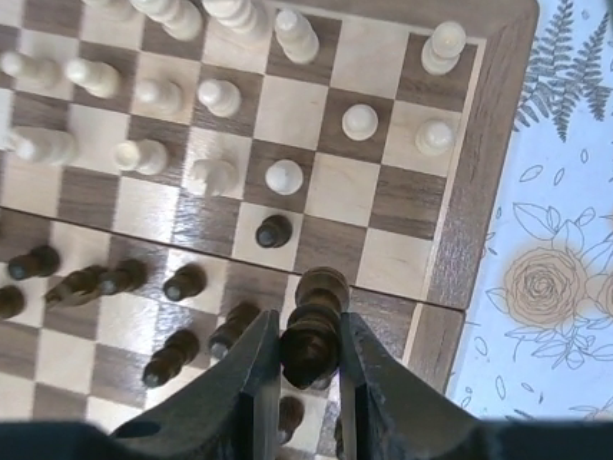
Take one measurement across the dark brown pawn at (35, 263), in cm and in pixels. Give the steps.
True size ≈ 2.6 cm
Opposite edges: (9, 272), (60, 255)
Size in the image = √((60 - 9)² + (272 - 255)²) = 54 px
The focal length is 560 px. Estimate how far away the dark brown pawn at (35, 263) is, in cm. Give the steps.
Depth = focal length · true size / size in the image = 560 · 2.6 / 54 = 27.0 cm
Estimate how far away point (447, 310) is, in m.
0.265
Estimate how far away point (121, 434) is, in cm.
7.2
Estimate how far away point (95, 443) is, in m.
0.037
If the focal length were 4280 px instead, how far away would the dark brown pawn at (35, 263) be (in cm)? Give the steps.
Depth = focal length · true size / size in the image = 4280 · 2.6 / 54 = 206.1 cm
